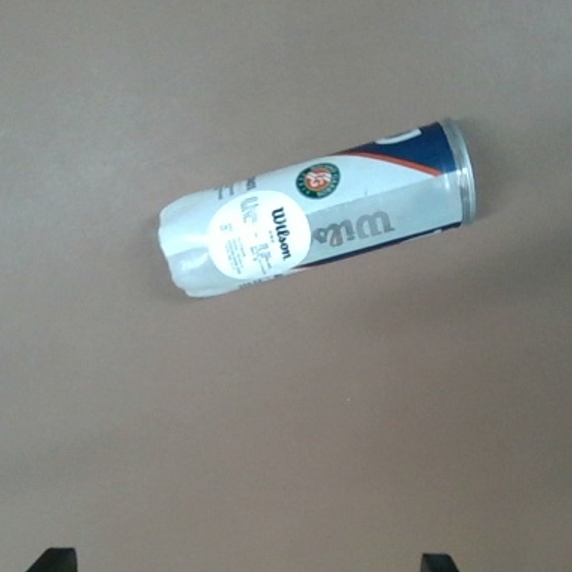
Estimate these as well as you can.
The distance from the camera to the can comes out to 38.0 cm.
A ruler laid along the can would read about 21.1 cm.
From the image, the width of the can is estimated at 6.9 cm.
